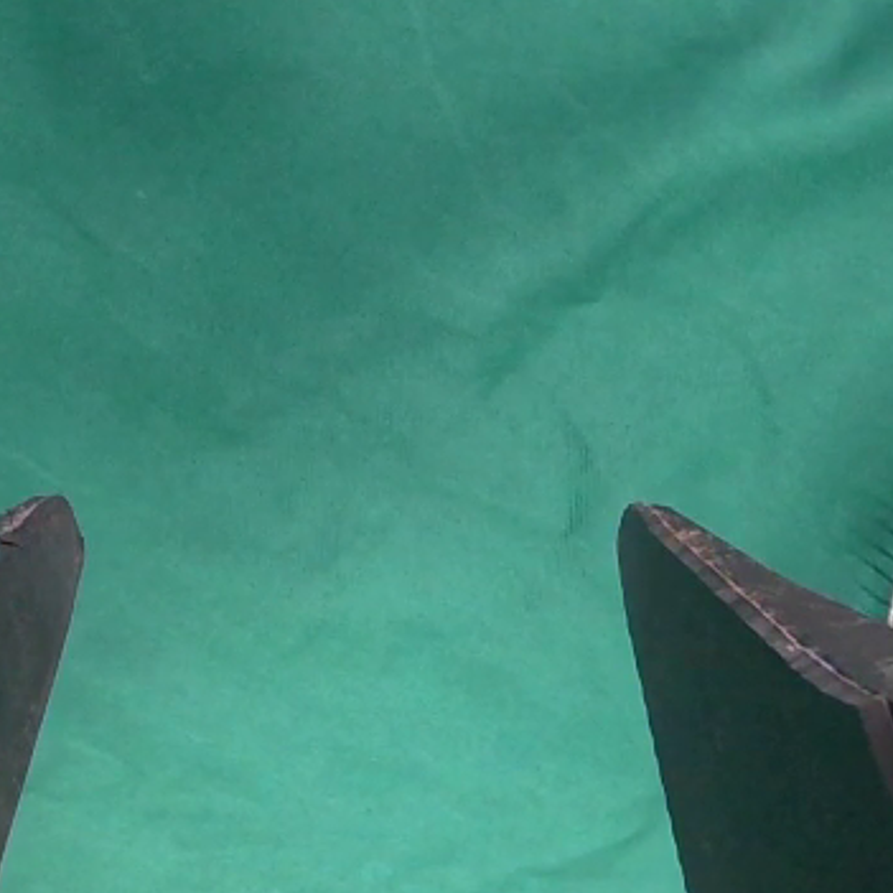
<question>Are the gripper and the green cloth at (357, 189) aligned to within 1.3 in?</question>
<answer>yep</answer>
